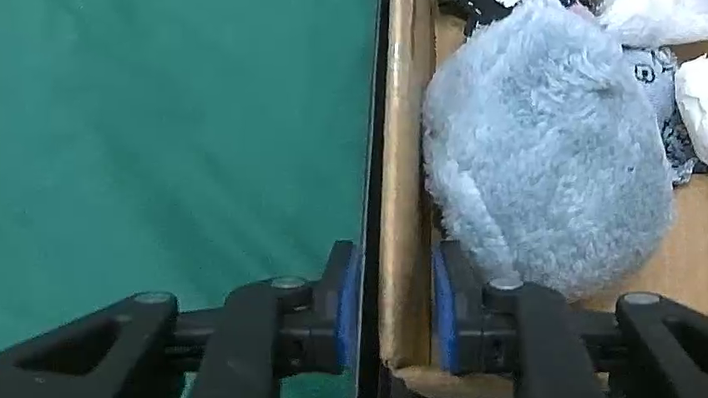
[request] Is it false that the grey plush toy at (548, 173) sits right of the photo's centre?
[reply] no
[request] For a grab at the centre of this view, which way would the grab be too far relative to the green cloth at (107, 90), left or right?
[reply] right
